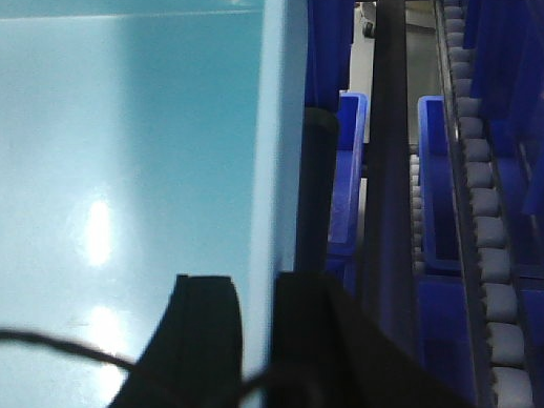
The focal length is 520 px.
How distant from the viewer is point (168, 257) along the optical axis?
0.213m

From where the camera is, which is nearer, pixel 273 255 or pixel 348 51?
pixel 273 255

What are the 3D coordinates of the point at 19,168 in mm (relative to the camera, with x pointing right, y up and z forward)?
(-106, 15, 216)

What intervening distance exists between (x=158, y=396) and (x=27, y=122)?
0.584 ft

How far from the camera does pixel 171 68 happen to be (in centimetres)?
22.6

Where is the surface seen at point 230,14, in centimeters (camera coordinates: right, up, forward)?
(-1.9, 8.7, 23.4)

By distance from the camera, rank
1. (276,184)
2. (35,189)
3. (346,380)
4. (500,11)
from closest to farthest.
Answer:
(346,380)
(276,184)
(35,189)
(500,11)

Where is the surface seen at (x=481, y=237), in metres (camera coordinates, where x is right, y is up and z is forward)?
(0.193, -0.030, 0.498)

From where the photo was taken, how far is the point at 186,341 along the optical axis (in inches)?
3.42

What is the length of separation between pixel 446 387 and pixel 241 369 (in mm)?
31

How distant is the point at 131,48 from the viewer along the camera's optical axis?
0.228 m

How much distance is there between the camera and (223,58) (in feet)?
0.755

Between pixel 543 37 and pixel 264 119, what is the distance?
33.8 centimetres

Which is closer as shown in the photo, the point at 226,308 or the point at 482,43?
the point at 226,308

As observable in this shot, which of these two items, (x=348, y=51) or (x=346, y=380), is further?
(x=348, y=51)

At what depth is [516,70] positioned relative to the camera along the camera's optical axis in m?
0.514

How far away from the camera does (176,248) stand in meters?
0.213

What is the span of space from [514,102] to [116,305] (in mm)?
456

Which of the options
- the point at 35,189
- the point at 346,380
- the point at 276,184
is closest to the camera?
the point at 346,380

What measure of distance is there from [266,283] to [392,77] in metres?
0.513

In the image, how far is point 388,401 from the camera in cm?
7.5

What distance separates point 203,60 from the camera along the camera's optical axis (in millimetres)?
228

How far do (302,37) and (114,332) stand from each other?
13.7 cm
